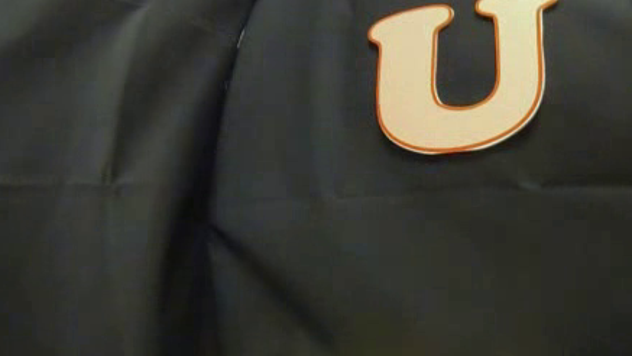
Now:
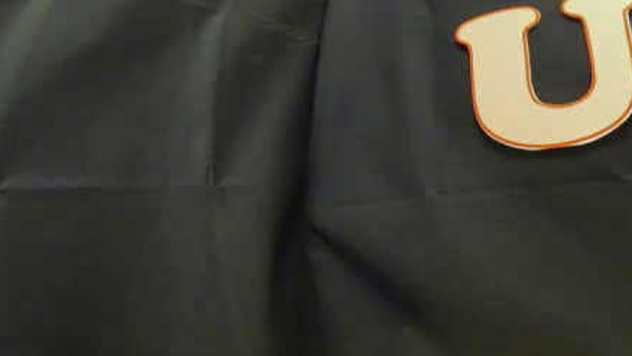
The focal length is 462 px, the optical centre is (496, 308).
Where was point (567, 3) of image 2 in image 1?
[482, 1]
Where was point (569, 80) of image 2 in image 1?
[473, 81]
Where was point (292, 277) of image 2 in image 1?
[189, 278]
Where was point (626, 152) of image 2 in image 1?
[527, 158]
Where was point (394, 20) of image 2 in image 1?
[313, 18]
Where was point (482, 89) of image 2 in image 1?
[386, 89]
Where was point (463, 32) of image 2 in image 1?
[376, 30]
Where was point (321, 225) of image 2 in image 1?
[222, 225]
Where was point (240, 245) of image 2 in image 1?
[135, 245]
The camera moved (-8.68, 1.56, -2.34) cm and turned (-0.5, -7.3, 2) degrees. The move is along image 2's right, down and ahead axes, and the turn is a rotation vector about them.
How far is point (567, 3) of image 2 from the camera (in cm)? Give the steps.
Match in image 1: (482, 1)
Lens distortion: too large to triangulate
Depth by eye ≈ 64.1 cm
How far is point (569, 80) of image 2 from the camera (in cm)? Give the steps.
Match in image 1: (473, 81)
Lens distortion: too large to triangulate
Depth by eye ≈ 67.6 cm
